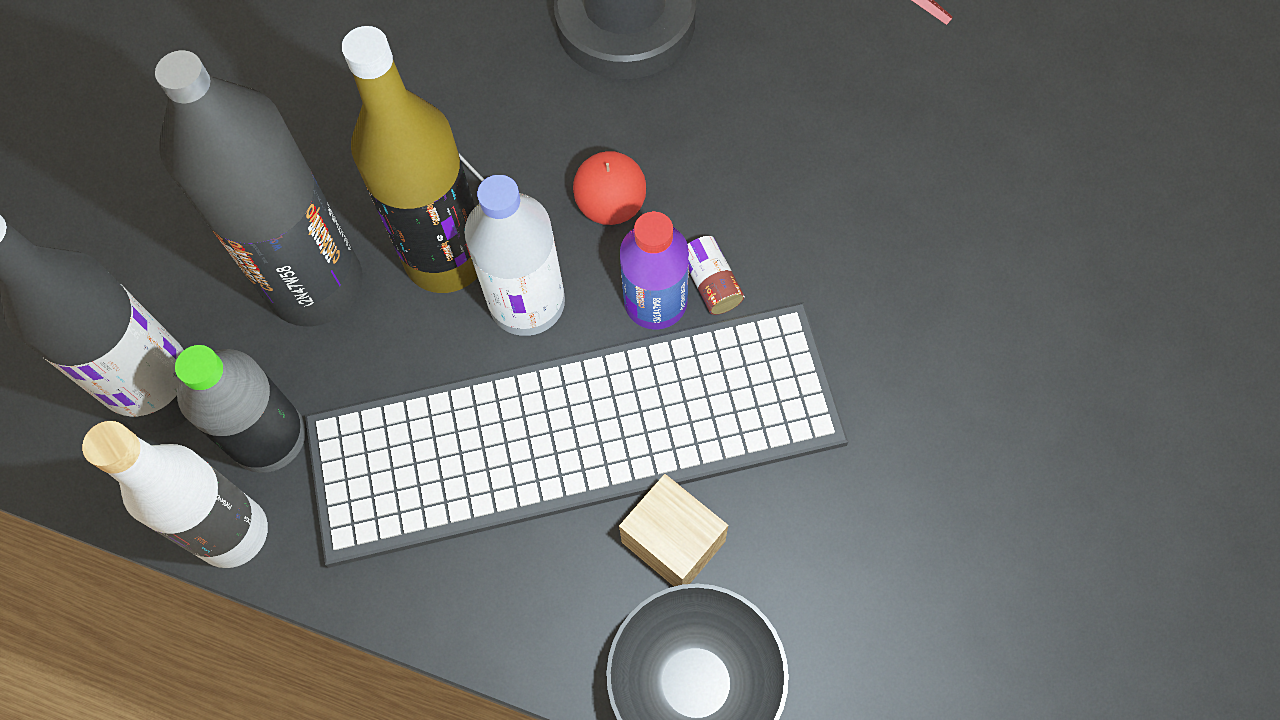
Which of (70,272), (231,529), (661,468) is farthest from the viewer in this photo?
(661,468)

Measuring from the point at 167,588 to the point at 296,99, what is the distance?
0.775 meters

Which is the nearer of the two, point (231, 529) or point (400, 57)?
point (231, 529)

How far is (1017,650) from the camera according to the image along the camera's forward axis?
915 millimetres

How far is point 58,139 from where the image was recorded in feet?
3.658

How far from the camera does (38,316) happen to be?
80.9 centimetres

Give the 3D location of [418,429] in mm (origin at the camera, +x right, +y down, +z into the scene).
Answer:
(-183, 58, 978)

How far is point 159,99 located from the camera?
112.9cm

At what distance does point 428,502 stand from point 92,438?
27.6 centimetres

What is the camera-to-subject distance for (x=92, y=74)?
114.2 cm

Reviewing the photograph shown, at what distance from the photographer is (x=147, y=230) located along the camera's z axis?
1075 mm

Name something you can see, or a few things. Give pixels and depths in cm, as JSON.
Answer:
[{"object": "keyboard", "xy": [569, 433], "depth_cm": 97.3}, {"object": "block", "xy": [673, 532], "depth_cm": 90.2}]

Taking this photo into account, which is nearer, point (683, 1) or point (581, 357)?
point (581, 357)

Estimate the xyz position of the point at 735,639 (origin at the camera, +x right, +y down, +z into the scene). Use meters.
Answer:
(0.074, 0.216, 0.911)

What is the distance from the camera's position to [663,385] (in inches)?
39.00

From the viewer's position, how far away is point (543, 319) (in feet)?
3.303

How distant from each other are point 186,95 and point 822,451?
552mm

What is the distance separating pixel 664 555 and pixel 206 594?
0.916 meters
